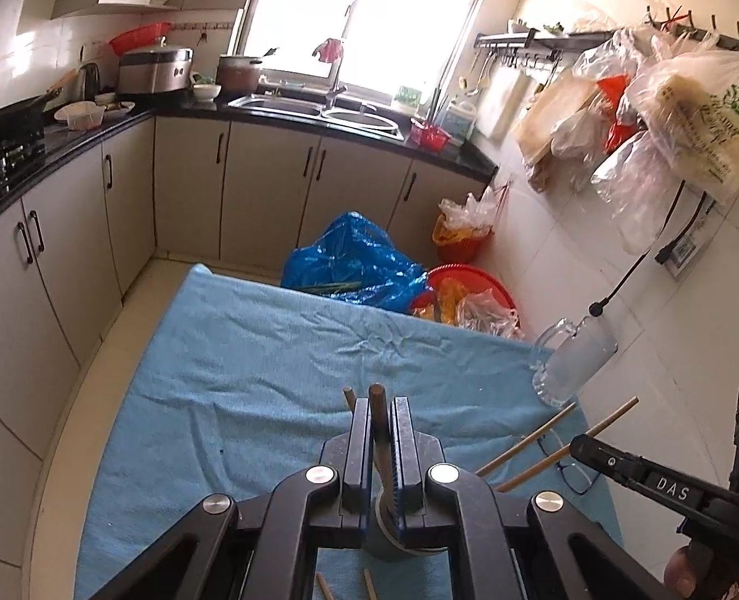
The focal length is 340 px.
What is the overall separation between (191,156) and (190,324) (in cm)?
109.7

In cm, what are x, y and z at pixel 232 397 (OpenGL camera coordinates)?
(-15.9, -11.0, -35.2)

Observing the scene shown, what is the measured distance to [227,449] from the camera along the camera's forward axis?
0.31m

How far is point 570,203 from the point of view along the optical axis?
0.80m

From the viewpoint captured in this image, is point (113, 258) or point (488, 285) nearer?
point (488, 285)

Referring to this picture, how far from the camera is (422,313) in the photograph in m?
0.84

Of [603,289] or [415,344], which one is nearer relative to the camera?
[415,344]

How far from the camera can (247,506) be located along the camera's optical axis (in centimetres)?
6.6

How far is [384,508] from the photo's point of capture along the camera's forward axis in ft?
0.72

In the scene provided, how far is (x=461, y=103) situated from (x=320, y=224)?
0.93m

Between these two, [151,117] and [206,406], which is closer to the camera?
[206,406]

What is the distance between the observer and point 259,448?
0.32m

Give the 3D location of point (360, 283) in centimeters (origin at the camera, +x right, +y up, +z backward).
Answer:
(-2.2, 3.9, -78.9)

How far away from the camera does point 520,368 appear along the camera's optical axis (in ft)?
1.79

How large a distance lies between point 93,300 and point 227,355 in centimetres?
100.5

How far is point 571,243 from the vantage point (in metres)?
0.78

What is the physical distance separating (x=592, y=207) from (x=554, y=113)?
314 millimetres

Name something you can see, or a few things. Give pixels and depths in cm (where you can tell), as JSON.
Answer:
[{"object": "blue-clothed table", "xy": [254, 360], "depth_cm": 40.3}, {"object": "glass mug", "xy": [574, 363]}, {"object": "wooden chopstick", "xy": [377, 413], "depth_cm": 12.0}, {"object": "dark round holder", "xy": [393, 542]}]
